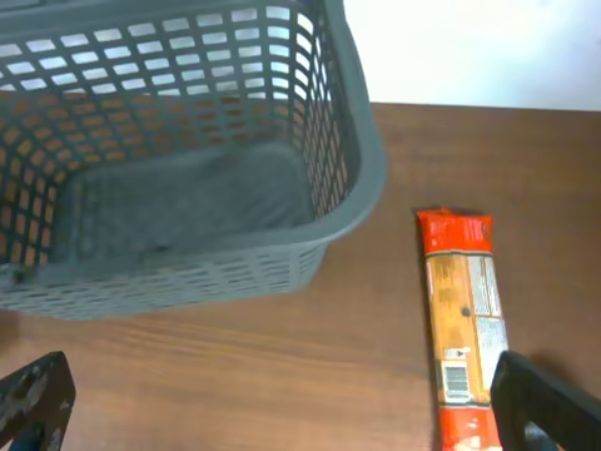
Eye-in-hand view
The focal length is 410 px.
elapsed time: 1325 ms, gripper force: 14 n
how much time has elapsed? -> 1325 ms have elapsed.
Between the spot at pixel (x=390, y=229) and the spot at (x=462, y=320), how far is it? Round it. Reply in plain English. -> About 15 cm, straight-line.
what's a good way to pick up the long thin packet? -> grip it gently across its narrow width near the middle so the wrapper and contents don't get crushed.
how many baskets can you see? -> just one
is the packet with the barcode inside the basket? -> no, it's lying on the brown surface outside the basket.
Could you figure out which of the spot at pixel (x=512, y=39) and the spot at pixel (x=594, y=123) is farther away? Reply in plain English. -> The spot at pixel (x=594, y=123), it's more distant.
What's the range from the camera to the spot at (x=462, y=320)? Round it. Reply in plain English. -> I'd estimate 49 cm.
